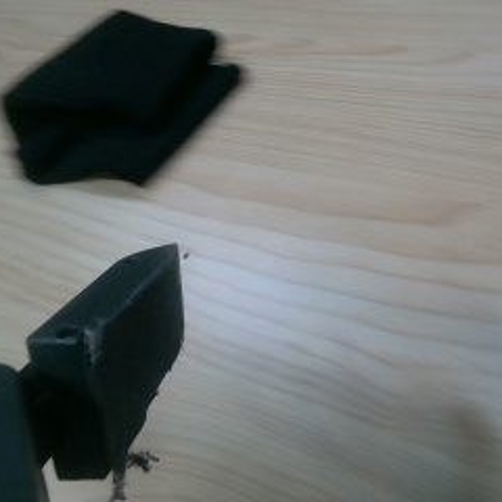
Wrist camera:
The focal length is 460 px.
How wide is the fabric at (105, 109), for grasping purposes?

4.1 in

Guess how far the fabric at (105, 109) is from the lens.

7.5 in

